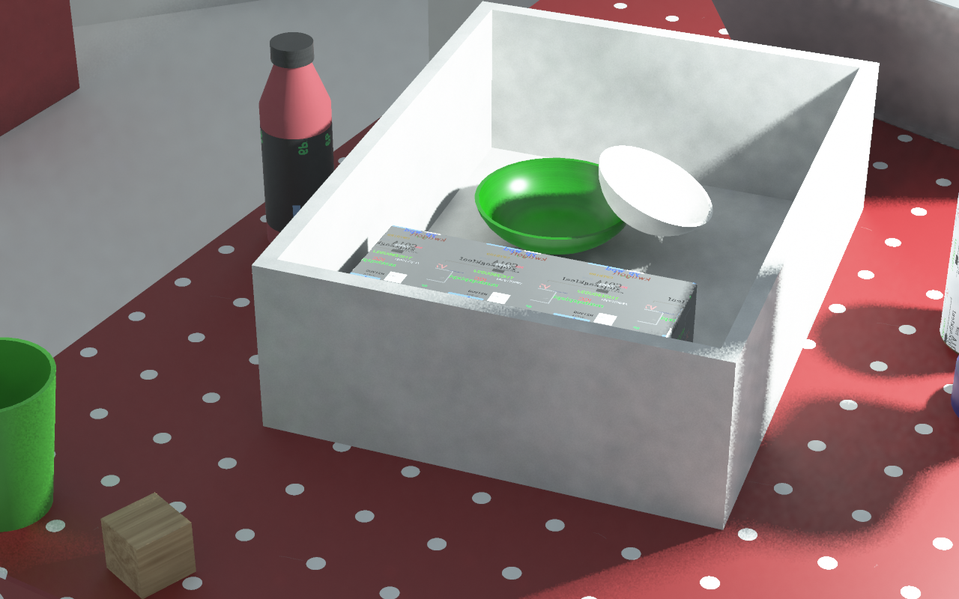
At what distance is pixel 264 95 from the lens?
4.841ft

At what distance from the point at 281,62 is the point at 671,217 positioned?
29.6 centimetres

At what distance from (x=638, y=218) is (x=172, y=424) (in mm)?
349

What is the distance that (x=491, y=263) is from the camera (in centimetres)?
137.9

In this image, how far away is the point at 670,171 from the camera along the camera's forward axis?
1.52 metres

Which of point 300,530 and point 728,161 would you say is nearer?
point 300,530

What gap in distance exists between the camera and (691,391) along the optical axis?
121.5 cm

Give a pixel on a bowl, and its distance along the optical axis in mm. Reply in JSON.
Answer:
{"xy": [548, 206], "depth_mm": 1563}

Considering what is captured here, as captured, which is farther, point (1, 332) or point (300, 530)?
point (1, 332)

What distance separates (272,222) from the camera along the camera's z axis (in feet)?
4.99

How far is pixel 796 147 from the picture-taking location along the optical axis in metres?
1.55

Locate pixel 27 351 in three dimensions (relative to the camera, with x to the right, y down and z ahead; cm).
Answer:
(-26.8, 3.1, 126.0)

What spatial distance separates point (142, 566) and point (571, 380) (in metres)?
0.27

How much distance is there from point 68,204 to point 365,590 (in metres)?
2.19

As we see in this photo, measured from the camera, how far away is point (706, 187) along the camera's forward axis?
159.5 cm

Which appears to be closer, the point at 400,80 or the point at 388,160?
the point at 388,160

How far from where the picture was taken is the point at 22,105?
3.51 metres

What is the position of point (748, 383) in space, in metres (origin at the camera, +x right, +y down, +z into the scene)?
(0.157, 0.049, 1.245)
